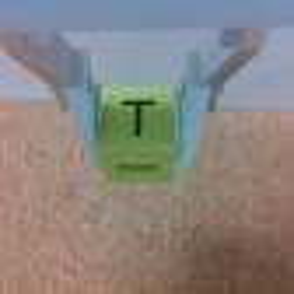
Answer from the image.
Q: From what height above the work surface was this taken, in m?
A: about 0.309m
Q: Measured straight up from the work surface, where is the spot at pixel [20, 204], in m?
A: about 0.000m
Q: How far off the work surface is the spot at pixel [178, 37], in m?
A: about 0.076m
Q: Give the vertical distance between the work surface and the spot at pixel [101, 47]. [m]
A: about 0.064m
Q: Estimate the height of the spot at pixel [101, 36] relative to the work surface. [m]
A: about 0.076m
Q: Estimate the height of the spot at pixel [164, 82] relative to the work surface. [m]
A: about 0.023m
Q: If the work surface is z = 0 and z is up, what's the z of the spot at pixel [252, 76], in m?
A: about 0.047m
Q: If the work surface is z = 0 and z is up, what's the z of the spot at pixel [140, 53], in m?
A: about 0.057m
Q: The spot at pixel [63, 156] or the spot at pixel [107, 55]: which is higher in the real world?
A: the spot at pixel [107, 55]
